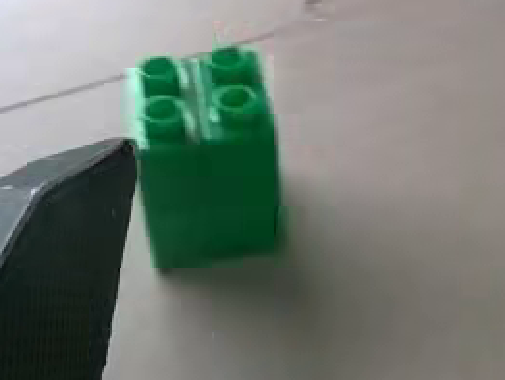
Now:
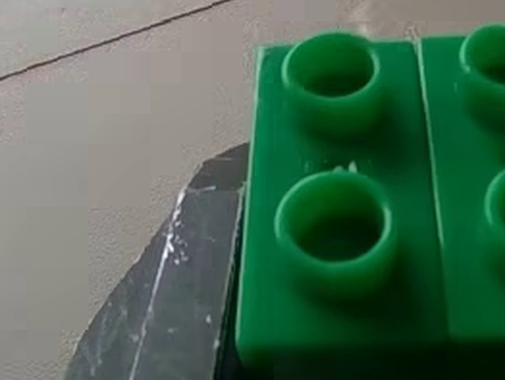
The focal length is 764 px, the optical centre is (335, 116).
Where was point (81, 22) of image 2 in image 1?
[95, 70]
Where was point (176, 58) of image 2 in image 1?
hidden
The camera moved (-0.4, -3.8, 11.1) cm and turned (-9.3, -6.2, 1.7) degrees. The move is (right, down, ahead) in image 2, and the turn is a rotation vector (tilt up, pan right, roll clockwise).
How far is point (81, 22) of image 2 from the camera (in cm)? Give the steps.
In image 1: (95, 70)
Lens distortion: small
Corrected for the turn = (95, 70) rotated by (9.3, 6.2, -1.7) degrees = (176, -48)
Parallax in x = 176 - 81 = 95 px
Pixels from centre = 176 - 335 = -159 px
Depth = (focal length * move right - pixels from centre * move ahead) / parallax = (764 * (-0.4) - (-159) * 11.1) / 95 = (-305.6 - (-1764.9)) / 95 = 1459.3 / 95 = 15.4 cm
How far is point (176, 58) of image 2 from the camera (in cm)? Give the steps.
In image 1: hidden, so can't triangulate
Depth by eye: about 14.0 cm
